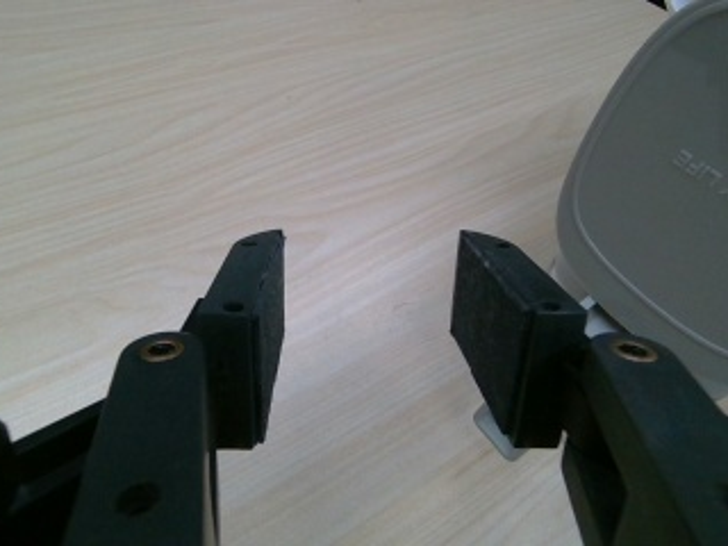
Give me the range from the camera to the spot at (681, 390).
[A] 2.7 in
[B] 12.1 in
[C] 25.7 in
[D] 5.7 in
A

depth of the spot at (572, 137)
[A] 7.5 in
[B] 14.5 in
B

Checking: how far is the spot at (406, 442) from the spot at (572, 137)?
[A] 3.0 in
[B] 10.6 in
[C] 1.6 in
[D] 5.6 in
B

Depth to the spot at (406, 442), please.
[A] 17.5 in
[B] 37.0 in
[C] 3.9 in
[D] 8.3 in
D

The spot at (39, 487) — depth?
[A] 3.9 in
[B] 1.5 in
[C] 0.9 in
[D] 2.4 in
D

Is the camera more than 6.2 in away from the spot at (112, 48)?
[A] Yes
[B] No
A

